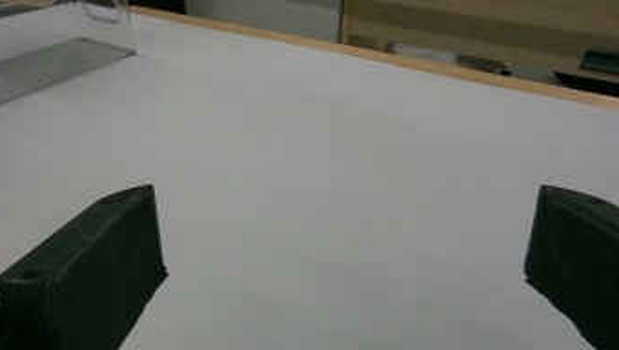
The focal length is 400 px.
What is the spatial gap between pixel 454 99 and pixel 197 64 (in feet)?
0.848

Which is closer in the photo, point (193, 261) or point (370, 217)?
point (193, 261)

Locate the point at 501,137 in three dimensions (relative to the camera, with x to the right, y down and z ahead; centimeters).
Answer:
(14.8, -2.9, 30.5)

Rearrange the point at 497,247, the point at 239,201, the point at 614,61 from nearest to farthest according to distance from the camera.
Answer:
the point at 497,247 → the point at 239,201 → the point at 614,61

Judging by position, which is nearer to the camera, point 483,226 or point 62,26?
point 483,226

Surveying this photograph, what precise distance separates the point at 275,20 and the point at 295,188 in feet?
4.955

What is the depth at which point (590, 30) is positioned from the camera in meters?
1.184

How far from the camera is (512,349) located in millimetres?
165

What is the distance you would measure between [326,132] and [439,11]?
1.249 m

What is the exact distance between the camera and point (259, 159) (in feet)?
0.894

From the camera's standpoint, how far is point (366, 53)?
0.519 meters

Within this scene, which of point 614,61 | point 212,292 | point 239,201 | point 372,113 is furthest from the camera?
point 614,61

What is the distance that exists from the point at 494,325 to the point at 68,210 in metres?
0.231

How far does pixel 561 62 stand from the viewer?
1.271 m

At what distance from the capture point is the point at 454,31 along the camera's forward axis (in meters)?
1.369

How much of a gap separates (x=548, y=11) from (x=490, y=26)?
0.167m

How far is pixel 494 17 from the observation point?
4.212ft

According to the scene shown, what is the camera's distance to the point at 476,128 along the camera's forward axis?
316mm

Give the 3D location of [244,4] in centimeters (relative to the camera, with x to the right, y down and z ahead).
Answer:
(-26.9, -70.7, 163.6)

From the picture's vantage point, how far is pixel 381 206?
236 millimetres

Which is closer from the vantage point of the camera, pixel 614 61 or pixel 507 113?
pixel 507 113

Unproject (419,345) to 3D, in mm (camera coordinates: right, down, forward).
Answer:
(46, 71, 166)

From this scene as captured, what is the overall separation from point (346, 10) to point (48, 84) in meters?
1.313
